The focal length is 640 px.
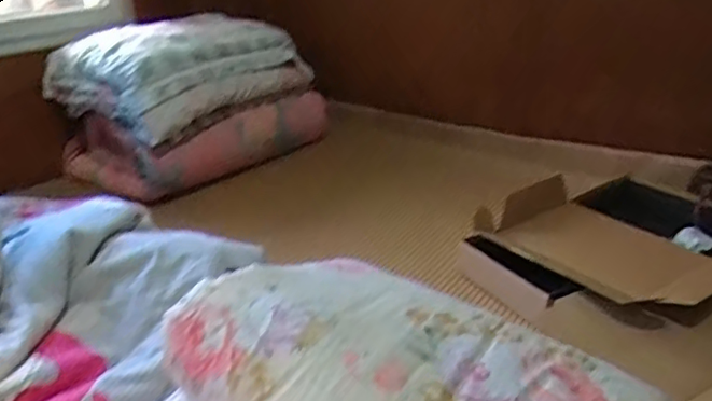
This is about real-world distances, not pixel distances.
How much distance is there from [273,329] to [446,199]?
1.167 metres

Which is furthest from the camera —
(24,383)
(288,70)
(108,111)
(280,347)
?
(288,70)

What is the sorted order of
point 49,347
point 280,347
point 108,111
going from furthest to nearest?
point 108,111 → point 49,347 → point 280,347

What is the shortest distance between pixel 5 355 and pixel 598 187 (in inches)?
57.32

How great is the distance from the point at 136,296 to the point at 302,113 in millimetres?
940

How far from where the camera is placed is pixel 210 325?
66.1 cm

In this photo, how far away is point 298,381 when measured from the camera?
0.616 metres

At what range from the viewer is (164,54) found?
5.044 feet

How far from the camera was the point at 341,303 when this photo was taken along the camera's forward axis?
0.720 m

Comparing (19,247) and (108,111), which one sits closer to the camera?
(19,247)

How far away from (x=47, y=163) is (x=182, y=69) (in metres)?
0.535

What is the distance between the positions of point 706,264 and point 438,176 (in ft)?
2.275

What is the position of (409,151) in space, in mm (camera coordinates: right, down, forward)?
(150, -136, 1784)

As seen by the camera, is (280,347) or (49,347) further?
(49,347)

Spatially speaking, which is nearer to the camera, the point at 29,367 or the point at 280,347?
the point at 280,347

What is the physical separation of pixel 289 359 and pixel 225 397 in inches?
2.90

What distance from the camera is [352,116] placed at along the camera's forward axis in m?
1.845

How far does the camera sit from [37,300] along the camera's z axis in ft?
3.252

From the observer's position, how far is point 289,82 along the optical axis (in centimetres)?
176.6

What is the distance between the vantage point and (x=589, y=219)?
1382 mm

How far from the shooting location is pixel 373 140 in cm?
184.7

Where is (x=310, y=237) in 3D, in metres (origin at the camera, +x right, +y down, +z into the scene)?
(-0.154, 0.127, 2.193)

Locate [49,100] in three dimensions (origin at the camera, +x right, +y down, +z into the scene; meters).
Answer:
(-0.815, -0.265, 1.706)
